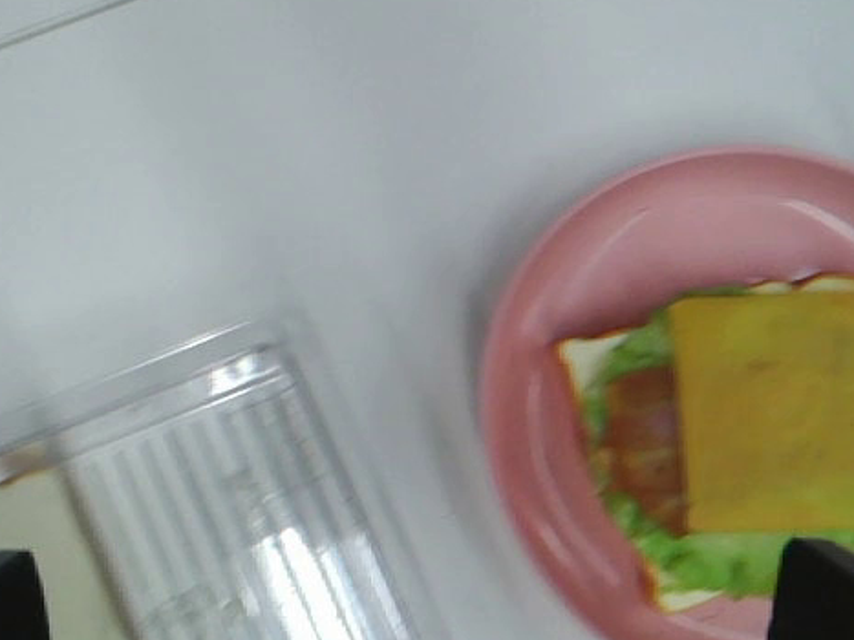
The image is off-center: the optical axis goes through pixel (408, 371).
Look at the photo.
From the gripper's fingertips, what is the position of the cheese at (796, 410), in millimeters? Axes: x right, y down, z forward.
(137, -18, 199)
